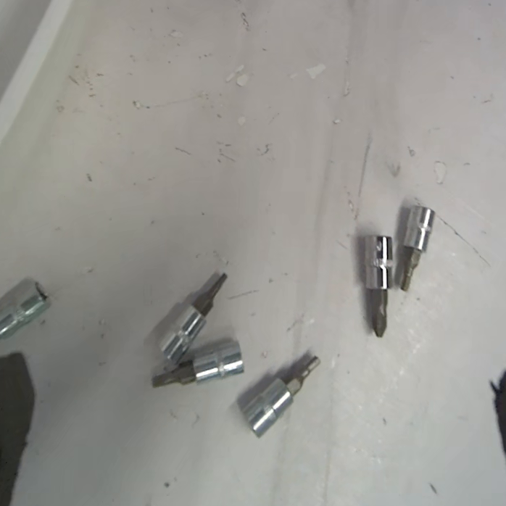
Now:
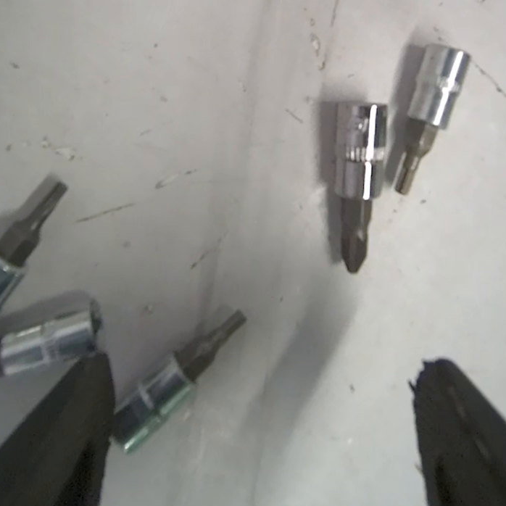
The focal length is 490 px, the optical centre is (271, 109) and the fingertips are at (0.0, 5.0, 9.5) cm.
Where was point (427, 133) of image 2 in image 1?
[415, 254]
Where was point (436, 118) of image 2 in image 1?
[419, 245]
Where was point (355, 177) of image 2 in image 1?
[377, 276]
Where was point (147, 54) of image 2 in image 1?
[265, 208]
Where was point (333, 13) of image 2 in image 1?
[359, 189]
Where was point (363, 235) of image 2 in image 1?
[384, 312]
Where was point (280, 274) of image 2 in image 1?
[338, 337]
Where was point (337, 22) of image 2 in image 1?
[362, 194]
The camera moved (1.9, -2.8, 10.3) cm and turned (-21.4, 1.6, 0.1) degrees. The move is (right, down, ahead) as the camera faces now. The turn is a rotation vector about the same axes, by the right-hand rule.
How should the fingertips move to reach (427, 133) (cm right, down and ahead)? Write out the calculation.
Match in image 1: (415, 254)
Lens distortion: small, but non-square pixels can throw off triangulation
Depth ~ 11.5 cm
Right of the camera = (x - centre x) * depth / focal length = (427 - 271) * 11.5 / 490 = 3.7 cm
Down from the camera = (y - centre y) * depth / focal length = (133 - 109) * 11.5 / 490 = 0.6 cm
Offset = (right, down, depth) - fingertips = (3.7, 0.6, 11.5) - (0.0, 5.0, 9.5) = (3.7, -4.4, 2.0) cm
Is that point where the fingertips would close? no
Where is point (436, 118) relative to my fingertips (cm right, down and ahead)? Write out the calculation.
Match in image 1: (419, 245)
Lens distortion: small, but non-square pixels can throw off triangulation
Depth ~ 11.4 cm
Right of the camera = (x - centre x) * depth / focal length = (436 - 271) * 11.4 / 490 = 3.8 cm
Down from the camera = (y - centre y) * depth / focal length = (118 - 109) * 11.4 / 490 = 0.2 cm
Offset = (right, down, depth) - fingertips = (3.8, 0.2, 11.4) - (0.0, 5.0, 9.5) = (3.8, -4.8, 1.9) cm
Is that point where the fingertips would close? no
